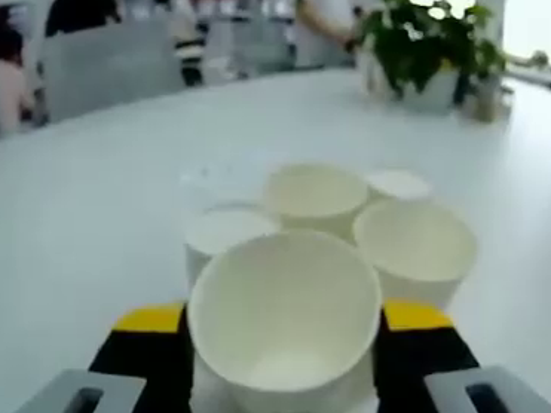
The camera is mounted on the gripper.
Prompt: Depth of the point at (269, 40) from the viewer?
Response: About 99.3 in.

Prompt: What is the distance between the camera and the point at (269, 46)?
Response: The camera is 99.5 in from the point at (269, 46).

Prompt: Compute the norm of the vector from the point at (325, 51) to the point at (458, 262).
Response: I'd say 54.6 in.

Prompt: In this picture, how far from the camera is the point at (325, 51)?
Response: About 51.8 in.

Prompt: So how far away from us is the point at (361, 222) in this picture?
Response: Roughly 6.8 in.

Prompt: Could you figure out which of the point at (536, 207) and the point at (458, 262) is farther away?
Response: The point at (536, 207), I'd say.

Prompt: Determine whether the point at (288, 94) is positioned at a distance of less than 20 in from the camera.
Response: no

